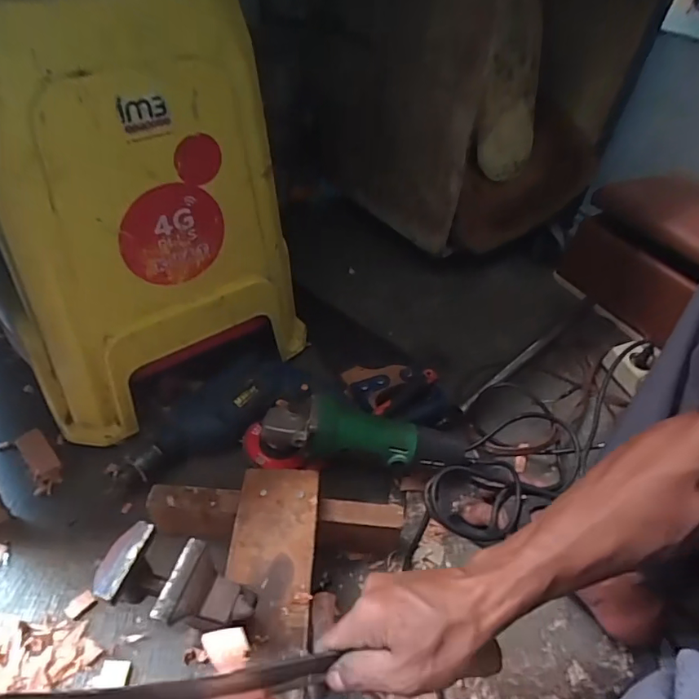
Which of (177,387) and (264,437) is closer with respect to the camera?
(264,437)

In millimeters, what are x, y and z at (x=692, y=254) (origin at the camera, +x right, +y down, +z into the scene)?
(586, -161, 850)

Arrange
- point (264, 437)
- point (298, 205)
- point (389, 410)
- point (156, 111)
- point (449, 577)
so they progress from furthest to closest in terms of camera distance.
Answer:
point (298, 205)
point (389, 410)
point (264, 437)
point (156, 111)
point (449, 577)

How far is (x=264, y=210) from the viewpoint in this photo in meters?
0.597

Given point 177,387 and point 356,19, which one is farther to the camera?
point 356,19

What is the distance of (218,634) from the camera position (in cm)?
36.4

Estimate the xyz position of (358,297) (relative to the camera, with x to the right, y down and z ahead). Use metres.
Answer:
(0.016, -0.092, 0.874)

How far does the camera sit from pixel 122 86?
426mm

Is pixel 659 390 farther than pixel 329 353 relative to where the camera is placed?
No

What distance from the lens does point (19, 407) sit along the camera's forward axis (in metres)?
0.674

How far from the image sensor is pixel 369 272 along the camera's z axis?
3.089 feet

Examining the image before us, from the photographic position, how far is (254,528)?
483 millimetres

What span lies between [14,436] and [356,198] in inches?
27.52

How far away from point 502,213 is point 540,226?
0.103 metres

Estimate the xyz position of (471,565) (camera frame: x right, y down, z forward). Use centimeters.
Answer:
(8.8, 15.6, 35.7)

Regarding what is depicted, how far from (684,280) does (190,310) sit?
798 mm

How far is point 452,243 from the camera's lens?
907mm

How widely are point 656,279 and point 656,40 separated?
46.4 centimetres

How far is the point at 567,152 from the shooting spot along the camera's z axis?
101.7 cm

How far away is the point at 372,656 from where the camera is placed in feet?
1.074

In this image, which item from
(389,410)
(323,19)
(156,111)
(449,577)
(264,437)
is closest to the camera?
(449,577)

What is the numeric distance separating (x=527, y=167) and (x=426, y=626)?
36.38 inches

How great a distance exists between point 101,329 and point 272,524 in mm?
283
